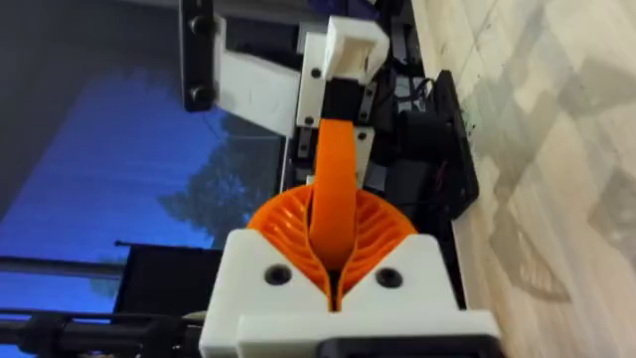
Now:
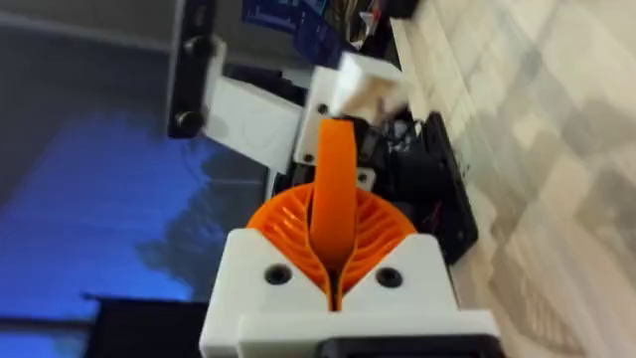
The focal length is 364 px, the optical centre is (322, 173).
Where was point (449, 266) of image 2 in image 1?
[452, 221]
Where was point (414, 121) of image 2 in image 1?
[426, 80]
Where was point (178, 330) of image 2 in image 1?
[203, 276]
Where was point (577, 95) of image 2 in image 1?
[576, 56]
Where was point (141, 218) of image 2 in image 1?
[164, 172]
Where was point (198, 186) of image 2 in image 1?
[218, 142]
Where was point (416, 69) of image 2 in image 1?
[430, 24]
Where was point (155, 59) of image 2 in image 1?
[166, 15]
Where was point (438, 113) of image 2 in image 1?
[448, 72]
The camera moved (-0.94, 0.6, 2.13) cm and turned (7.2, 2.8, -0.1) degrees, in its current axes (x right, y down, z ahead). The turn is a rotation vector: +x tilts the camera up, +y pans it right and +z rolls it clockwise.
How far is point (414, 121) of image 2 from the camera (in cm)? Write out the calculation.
In image 1: (426, 80)
Lens distortion: small
Without the rotation = (426, 80) rotated by (-7.2, -2.8, 0.1) degrees = (405, 128)
Disparity in x = 405 − 414 = -9 px, too small to triangulate
Depth by eye ≈ 52.5 cm
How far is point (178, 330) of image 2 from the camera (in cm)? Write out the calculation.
In image 1: (203, 276)
Lens distortion: small
Without the rotation = (203, 276) rotated by (-7.2, -2.8, 0.1) degrees = (177, 330)
Disparity in x = 177 − 178 = -1 px, too small to triangulate
Depth by eye ≈ 153.6 cm
